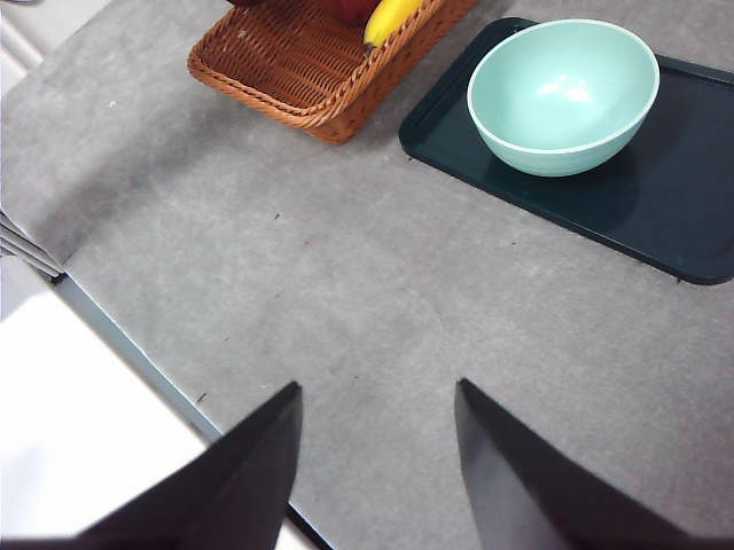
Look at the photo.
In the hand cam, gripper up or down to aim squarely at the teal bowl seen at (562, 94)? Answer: up
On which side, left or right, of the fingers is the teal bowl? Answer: right
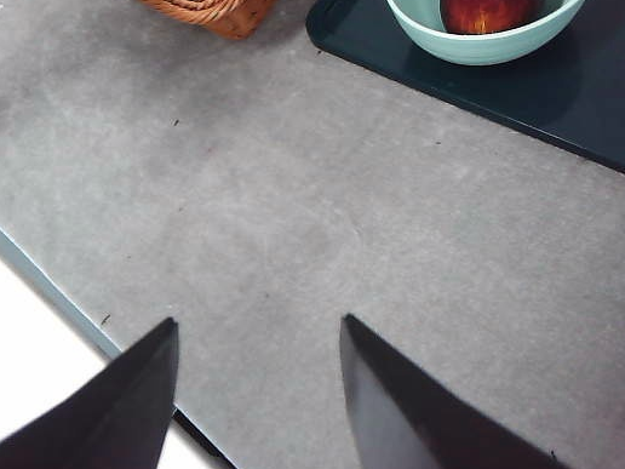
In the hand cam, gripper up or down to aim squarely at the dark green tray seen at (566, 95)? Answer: up
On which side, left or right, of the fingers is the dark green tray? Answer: right
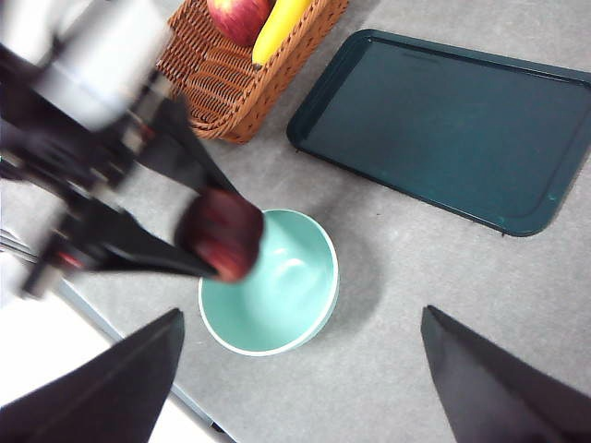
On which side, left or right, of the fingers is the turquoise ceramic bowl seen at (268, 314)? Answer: left
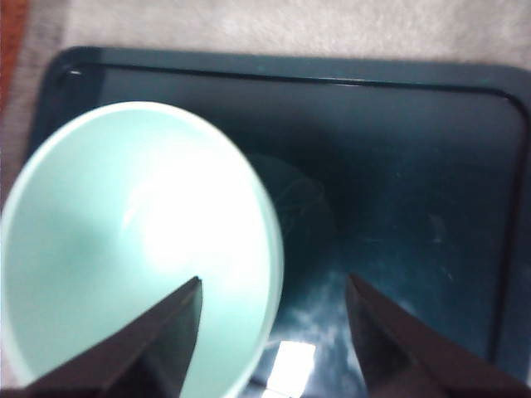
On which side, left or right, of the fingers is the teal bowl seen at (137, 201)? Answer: left
